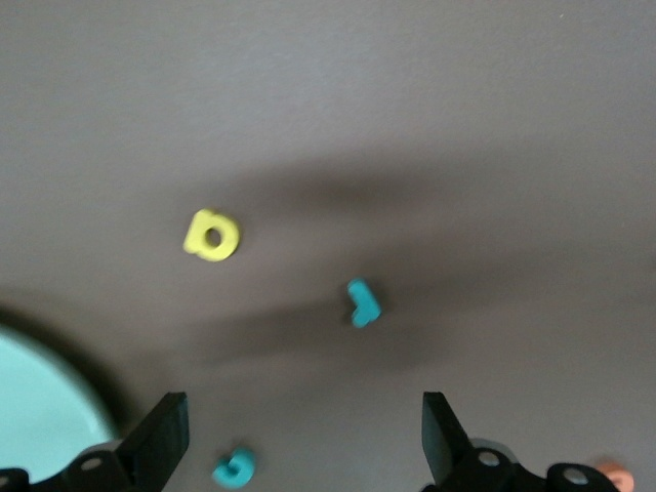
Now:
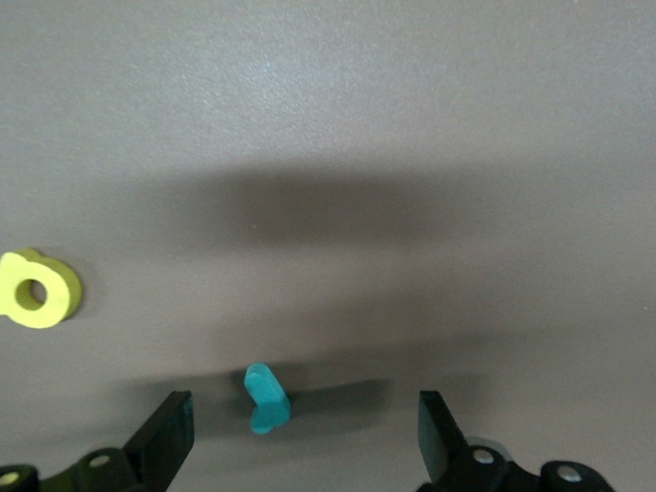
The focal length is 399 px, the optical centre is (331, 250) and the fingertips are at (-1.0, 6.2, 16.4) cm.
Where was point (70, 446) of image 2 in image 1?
[238, 333]
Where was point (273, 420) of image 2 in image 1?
[369, 316]
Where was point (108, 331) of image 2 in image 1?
[258, 261]
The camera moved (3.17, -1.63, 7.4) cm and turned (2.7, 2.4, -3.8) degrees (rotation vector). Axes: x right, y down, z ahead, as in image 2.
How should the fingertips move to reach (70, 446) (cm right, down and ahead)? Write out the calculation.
Match in image 1: (238, 333)
Lens distortion: small
Without the rotation = (238, 333) rotated by (-2.7, -2.4, 3.8) degrees = (213, 347)
Disparity in x = 213 - 70 = 143 px
Pixels from centre = 213 - 331 = -118 px
Depth = (focal length * move right - pixels from centre * move ahead) / disparity = (399 * 3.17 - (-118) * 7.4) / 143 = (1264.83 - (-873.2)) / 143 = 2138.03 / 143 = 15.0 cm
Right of the camera ≈ -10.0 cm
Down from the camera ≈ 7.4 cm
From the fingertips = (right, down, depth) - fingertips = (-10.0, 7.4, 15.0) - (-1.0, 6.2, 16.4) = (-9.0, 1.2, -1.4) cm
Would closing now pinch that exact spot? no
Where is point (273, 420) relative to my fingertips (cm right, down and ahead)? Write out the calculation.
Match in image 1: (369, 316)
Lens distortion: small
Without the rotation = (369, 316) rotated by (-2.7, -2.4, 3.8) degrees = (347, 337)
Disparity in y = 337 - 420 = -83 px
Pixels from centre = 337 - 250 = 87 px
Depth = (focal length * move down - pixels from centre * move ahead) / disparity = (399 * (-1.63) - 87 * 7.4) / (-83) = (-650.37 - 643.8) / (-83) = -1294.17 / (-83) = 15.6 cm
Right of the camera = (x - centre x) * depth / focal length = (273 - 331) * 15.6 / 399 = -2.3 cm
Down from the camera = (y - centre y) * depth / focal length = (420 - 250) * 15.6 / 399 = 6.6 cm
From the fingertips = (right, down, depth) - fingertips = (-2.3, 6.6, 15.6) - (-1.0, 6.2, 16.4) = (-1.3, 0.4, -0.8) cm
Would closing now pinch that exact spot? yes
